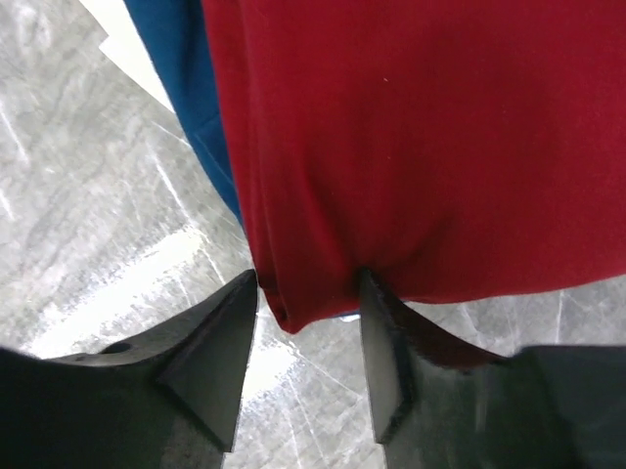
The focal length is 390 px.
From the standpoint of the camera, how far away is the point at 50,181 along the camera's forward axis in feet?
0.557

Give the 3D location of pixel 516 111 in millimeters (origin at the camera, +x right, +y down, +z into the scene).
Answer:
(61, -38, 119)

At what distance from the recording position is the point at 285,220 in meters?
0.126

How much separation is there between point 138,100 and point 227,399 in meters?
0.133

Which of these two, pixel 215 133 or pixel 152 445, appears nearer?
pixel 152 445

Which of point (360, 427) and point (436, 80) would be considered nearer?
point (436, 80)

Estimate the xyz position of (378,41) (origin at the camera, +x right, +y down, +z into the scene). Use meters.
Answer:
(0.017, -0.056, 0.112)

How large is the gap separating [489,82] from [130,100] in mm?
145

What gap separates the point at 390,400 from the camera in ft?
0.269

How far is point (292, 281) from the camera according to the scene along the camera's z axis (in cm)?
13.5

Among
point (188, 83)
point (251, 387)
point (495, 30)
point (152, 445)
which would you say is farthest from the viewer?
point (251, 387)

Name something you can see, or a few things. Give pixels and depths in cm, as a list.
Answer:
- deep-red t-shirt [421, 137]: 12.2 cm
- dark blue t-shirt [187, 68]: 13.9 cm

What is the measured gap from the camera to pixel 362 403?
20.8 centimetres

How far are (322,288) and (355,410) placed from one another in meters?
0.105

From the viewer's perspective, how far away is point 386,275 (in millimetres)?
141

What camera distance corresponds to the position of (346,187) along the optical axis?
126mm

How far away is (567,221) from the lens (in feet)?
0.410

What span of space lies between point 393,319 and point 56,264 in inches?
6.41
